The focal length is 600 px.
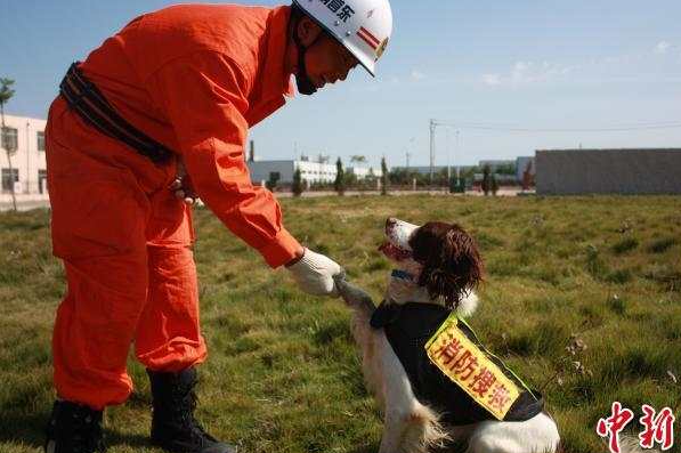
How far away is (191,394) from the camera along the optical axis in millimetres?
3338

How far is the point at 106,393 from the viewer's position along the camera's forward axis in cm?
264

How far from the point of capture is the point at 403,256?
3055mm

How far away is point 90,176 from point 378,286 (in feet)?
13.3

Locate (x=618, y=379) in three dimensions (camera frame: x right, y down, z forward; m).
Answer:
(1.67, 0.92, 3.57)

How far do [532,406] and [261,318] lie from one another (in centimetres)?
297

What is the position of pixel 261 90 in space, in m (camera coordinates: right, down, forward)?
(-0.36, -0.61, 2.69)

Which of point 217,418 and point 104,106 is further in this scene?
point 217,418

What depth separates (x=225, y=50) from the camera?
2389 mm

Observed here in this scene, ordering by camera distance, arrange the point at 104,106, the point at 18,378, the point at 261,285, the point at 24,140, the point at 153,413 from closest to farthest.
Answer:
the point at 104,106 < the point at 153,413 < the point at 18,378 < the point at 261,285 < the point at 24,140

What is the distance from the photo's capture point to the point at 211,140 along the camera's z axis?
231 cm

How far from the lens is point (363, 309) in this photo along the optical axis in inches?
120

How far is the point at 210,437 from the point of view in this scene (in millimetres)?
3250

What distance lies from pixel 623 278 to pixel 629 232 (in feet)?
9.96

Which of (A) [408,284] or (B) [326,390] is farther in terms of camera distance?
(B) [326,390]

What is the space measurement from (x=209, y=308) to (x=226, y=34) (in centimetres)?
393

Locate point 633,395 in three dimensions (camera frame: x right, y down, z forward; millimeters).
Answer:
(1623, 935, 3301)

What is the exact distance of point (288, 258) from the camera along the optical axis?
98.3 inches

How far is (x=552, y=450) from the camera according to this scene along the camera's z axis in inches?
106

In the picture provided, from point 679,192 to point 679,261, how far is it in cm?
3393

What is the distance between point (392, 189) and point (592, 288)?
161 ft

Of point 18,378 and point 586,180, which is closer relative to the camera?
point 18,378

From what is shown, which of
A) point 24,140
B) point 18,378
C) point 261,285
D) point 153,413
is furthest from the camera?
point 24,140
